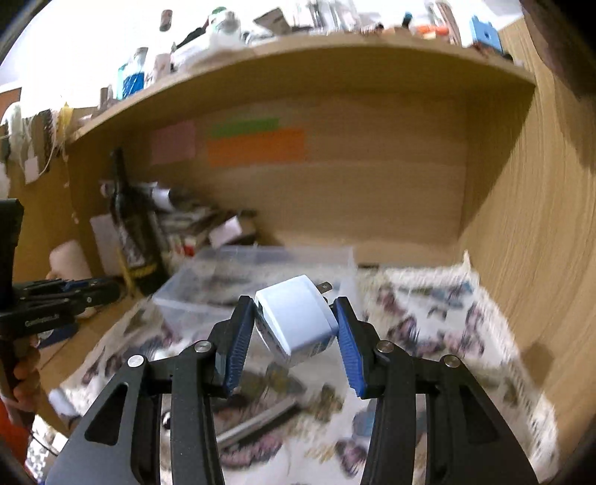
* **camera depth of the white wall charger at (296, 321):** 9.8 centimetres
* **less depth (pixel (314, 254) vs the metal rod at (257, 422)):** the metal rod at (257, 422)
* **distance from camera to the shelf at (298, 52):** 16.2 centimetres
